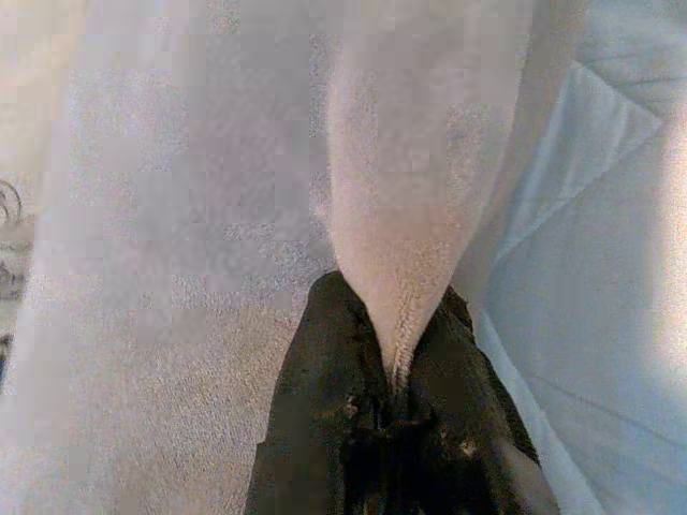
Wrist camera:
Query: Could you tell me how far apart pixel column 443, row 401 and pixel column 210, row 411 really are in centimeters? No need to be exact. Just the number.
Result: 6
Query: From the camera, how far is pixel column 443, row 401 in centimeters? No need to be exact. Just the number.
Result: 6
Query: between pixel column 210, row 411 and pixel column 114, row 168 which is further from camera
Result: pixel column 114, row 168
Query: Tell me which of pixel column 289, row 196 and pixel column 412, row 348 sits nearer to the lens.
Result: pixel column 412, row 348
